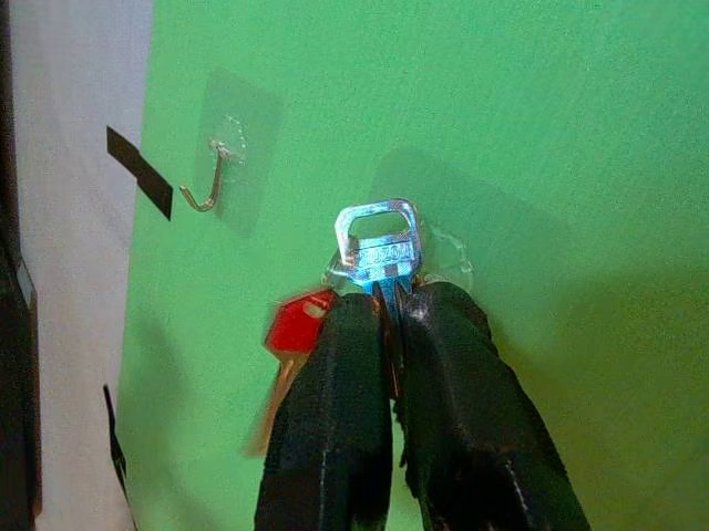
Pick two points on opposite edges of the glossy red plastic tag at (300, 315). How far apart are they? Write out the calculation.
Real span ≈ 1.8 cm
Opposite edges: (283, 355), (311, 292)
Span in pixels = √((311 − 283)² + (355 − 292)²) = 69 px
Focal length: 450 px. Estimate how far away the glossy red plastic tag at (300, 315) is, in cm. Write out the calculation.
Distance = focal length × real span / span in pixels = 450 × 1.8 / 69 = 11.7 cm
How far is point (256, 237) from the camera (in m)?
0.169
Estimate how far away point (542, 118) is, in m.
0.091
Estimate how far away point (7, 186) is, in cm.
57.9
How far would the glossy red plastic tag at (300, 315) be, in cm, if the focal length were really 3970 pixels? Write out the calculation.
Distance = focal length × real span / span in pixels = 3970 × 1.8 / 69 = 103.6 cm
